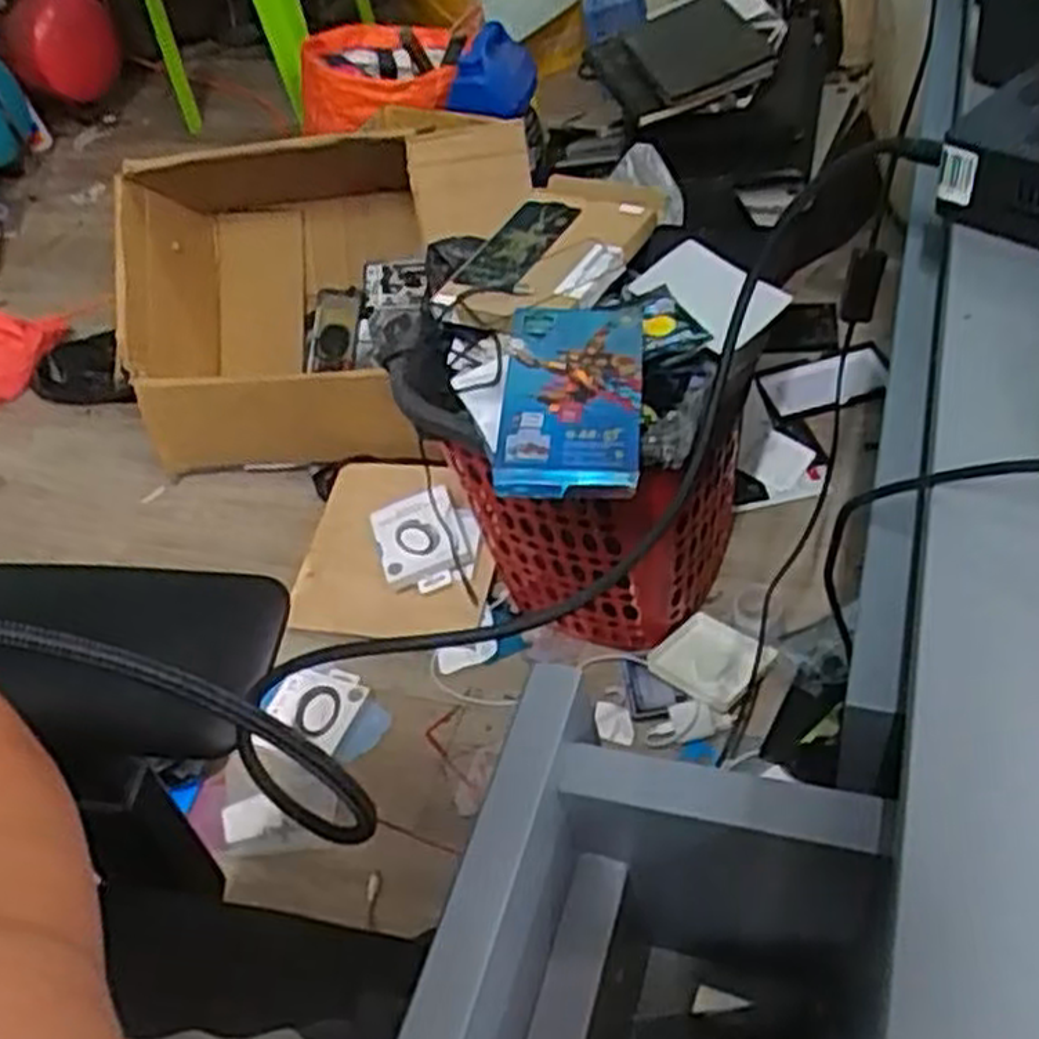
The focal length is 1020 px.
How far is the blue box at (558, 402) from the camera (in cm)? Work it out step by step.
Edge pixels: (566, 308), (566, 498)
Actual span ~ 16.0 cm
Apparent span = 498 - 308 = 190 px
Depth = focal length * actual span / apparent span = 1020 * 16.0 / 190 = 85.9 cm
